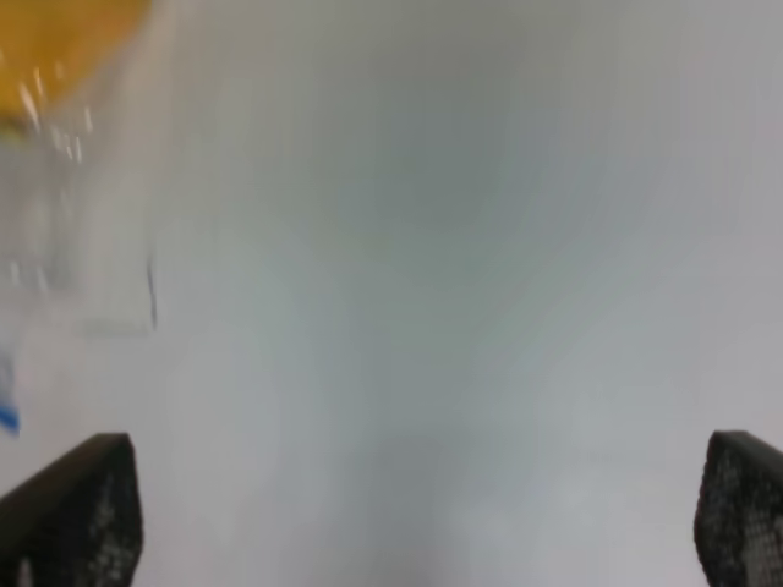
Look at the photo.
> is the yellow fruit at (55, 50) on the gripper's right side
nope
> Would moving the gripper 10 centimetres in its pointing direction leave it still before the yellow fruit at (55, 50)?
yep
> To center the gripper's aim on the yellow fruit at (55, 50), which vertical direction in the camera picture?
Direction: up.
